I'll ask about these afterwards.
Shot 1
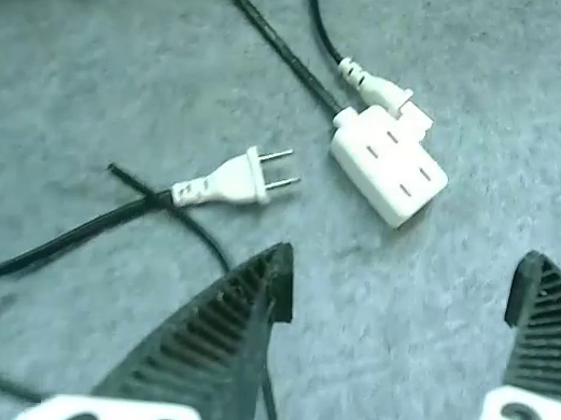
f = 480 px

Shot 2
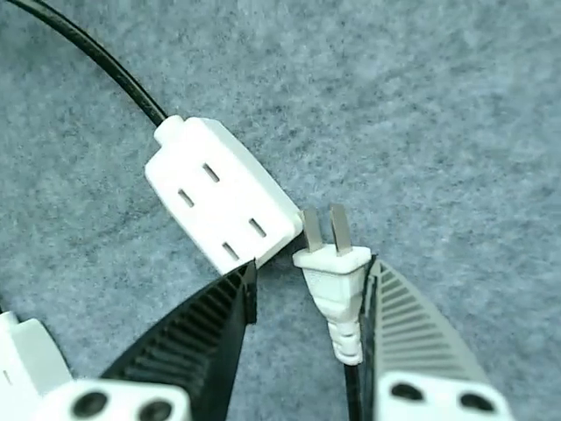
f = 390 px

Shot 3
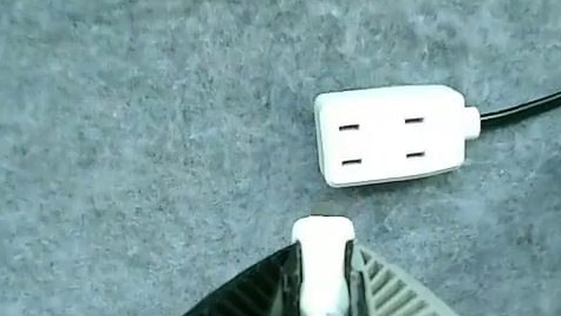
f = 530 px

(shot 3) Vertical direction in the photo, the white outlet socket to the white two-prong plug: down.
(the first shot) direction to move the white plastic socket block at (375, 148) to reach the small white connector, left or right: left
